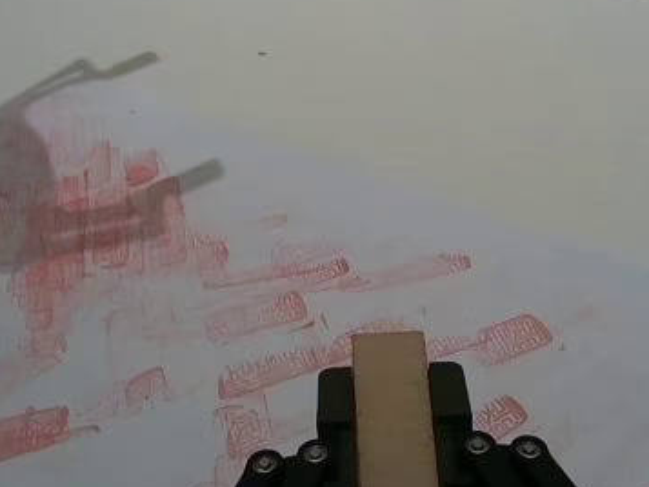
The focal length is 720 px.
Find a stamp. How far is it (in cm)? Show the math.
Location: (393, 429)
Edges: (356, 434), (434, 430)
Size in the image = √((434 − 356)² + (434 − 430)²) = 78 px
True size ≈ 1.6 cm
Distance = focal length × true size / size in the image = 720 × 1.6 / 78 = 14.8 cm
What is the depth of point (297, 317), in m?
0.222
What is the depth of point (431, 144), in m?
0.270
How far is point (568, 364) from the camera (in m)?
0.206
